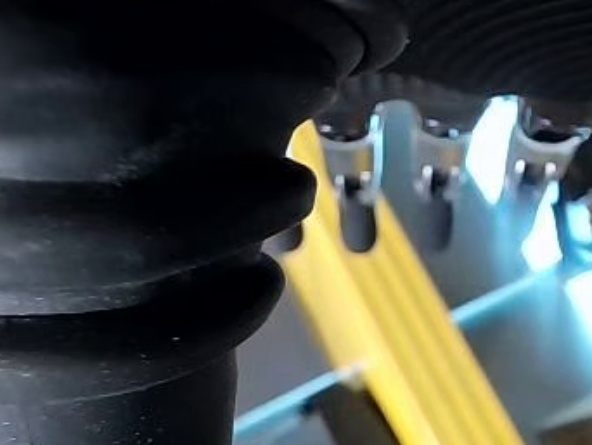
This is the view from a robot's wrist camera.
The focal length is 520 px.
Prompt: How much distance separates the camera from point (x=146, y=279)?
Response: Somewhere near 6.2 centimeters.

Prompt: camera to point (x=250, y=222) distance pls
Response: Its depth is about 6.7 centimeters.

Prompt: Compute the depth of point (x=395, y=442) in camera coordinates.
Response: It's about 44.2 centimeters away.

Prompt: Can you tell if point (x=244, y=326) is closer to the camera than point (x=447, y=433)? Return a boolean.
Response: true

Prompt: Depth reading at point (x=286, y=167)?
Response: That's 7.1 centimeters.

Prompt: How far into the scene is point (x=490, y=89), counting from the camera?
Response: Around 9.3 centimeters.

